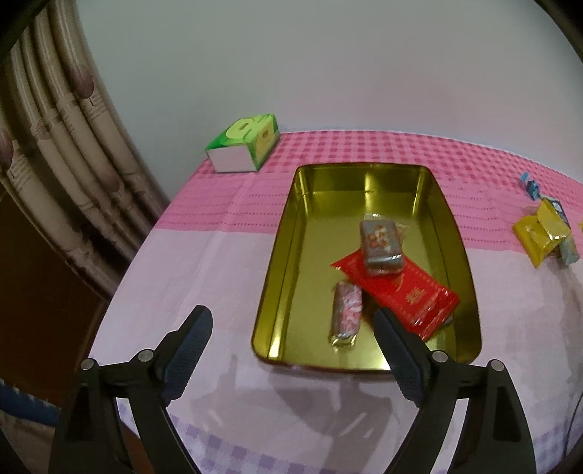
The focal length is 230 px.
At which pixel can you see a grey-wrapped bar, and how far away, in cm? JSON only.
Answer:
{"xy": [382, 246], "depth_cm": 17.6}

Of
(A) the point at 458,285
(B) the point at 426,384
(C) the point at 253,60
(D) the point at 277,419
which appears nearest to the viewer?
(B) the point at 426,384

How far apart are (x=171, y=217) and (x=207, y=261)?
5.68 inches

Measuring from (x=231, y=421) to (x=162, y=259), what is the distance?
24.0 cm

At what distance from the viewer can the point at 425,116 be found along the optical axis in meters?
0.367

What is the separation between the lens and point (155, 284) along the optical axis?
0.882 ft

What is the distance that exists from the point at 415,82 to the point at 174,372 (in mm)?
522

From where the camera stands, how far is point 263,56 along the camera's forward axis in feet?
1.170

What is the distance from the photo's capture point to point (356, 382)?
6.21 inches

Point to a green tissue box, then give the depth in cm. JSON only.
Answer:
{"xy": [246, 142], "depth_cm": 35.3}

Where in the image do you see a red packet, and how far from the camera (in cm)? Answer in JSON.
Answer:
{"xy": [406, 291], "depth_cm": 16.3}

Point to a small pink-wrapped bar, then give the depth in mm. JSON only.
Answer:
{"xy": [346, 309], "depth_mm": 174}

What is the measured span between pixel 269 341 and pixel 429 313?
0.135m

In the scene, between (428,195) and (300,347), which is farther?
(428,195)

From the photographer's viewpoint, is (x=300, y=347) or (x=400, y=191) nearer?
(x=300, y=347)

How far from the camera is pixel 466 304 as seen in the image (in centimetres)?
14.5

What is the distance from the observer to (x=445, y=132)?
14.72 inches

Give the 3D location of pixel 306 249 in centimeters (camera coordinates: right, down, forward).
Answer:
(1.7, 1.4, 25.8)

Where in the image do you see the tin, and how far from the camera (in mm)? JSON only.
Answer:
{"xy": [283, 275], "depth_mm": 224}

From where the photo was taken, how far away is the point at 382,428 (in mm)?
125

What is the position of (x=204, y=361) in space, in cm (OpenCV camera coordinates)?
(-8.7, 12.4, 19.2)

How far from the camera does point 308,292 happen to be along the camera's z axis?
0.223m
